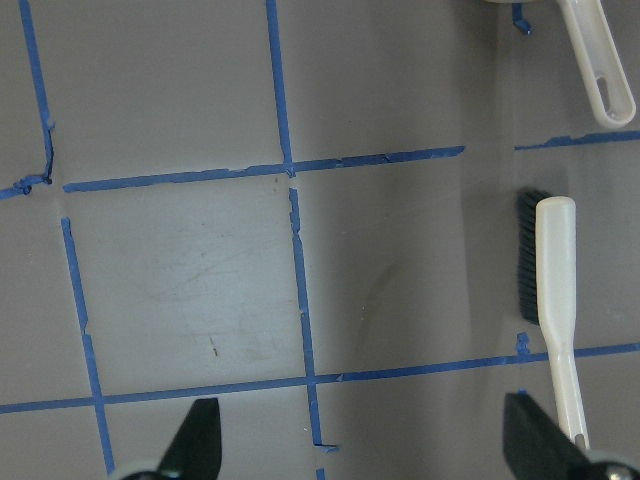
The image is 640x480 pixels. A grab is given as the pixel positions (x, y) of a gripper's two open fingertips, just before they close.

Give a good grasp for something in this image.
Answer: [[508, 303], [583, 317]]

